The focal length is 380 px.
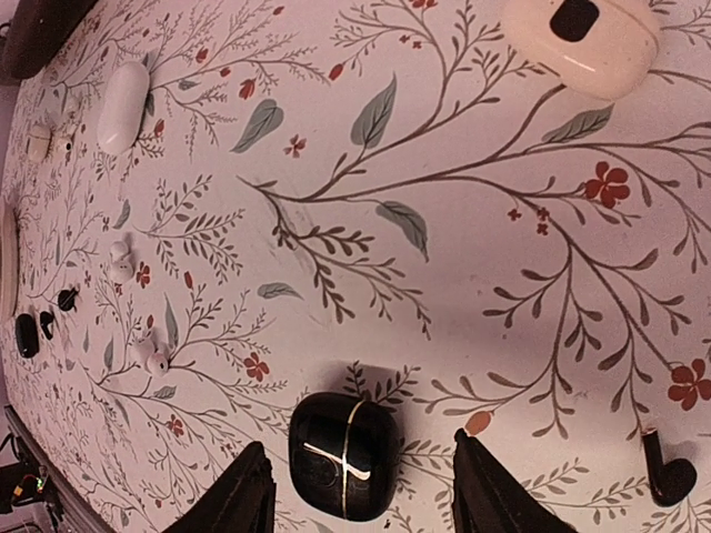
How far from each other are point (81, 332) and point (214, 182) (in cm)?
20.8

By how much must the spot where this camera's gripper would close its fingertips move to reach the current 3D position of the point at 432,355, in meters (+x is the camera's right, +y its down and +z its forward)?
(0.026, -0.019, 0.039)

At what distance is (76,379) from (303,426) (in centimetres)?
28.4

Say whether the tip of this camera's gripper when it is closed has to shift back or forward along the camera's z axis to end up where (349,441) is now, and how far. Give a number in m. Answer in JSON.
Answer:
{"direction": "forward", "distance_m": 0.029}

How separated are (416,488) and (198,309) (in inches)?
5.39

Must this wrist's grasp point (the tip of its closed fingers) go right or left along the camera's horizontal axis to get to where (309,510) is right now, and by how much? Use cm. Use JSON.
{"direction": "left", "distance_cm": 2.4}

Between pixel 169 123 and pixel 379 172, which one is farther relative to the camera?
pixel 169 123

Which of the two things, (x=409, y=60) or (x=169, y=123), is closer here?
(x=409, y=60)

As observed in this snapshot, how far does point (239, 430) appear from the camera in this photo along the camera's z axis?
0.574 feet

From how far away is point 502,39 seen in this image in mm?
118

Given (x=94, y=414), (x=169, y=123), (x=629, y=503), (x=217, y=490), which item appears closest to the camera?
(x=217, y=490)

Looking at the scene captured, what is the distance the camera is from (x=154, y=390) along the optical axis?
0.209m

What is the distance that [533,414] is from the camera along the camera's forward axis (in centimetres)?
11.5

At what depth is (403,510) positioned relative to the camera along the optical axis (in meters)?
0.136

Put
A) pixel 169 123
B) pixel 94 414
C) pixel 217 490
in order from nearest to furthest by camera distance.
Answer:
1. pixel 217 490
2. pixel 169 123
3. pixel 94 414

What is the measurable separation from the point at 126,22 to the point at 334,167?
283mm

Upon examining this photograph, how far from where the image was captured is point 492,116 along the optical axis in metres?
0.122

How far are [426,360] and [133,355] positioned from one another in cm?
17.0

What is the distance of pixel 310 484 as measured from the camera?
0.421 feet

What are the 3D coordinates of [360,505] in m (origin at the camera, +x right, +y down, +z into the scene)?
(0.001, 0.089, 0.120)

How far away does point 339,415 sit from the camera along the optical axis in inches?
5.01

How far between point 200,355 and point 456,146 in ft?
0.527

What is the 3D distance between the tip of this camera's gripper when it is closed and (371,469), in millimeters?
32

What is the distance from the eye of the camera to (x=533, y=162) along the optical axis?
0.380 ft

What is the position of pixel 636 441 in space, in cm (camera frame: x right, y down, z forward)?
(9.7, 6.2, 9.7)

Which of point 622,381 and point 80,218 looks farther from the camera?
point 80,218

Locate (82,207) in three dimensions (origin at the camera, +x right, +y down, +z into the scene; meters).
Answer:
(-0.231, -0.048, 0.260)
